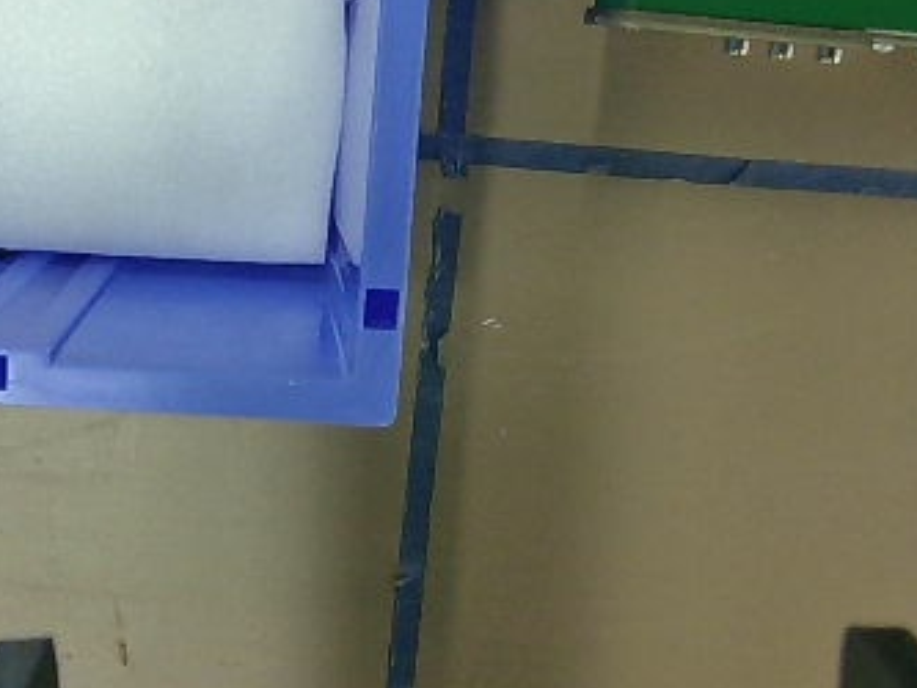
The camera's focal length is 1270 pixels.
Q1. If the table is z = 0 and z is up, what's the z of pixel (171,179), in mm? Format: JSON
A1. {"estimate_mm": 34}

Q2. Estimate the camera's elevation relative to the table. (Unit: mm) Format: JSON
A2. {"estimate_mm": 442}

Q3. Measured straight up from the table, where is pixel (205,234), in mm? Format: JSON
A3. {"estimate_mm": 35}

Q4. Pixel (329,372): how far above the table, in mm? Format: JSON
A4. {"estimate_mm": 125}

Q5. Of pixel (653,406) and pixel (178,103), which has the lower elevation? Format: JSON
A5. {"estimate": "pixel (653,406)"}

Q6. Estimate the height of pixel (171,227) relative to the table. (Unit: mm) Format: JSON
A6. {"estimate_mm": 35}

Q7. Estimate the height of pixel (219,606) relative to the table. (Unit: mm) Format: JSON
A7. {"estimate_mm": 0}

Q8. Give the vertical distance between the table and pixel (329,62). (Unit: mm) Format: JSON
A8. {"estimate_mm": 33}

